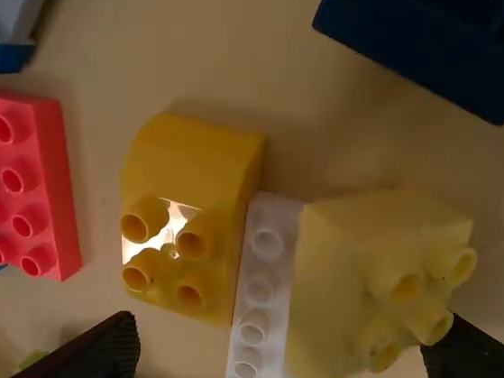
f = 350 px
> From the camera, how far is the white brick located at x=263, y=292, in centimeters? No need to be exact.
10 centimetres.
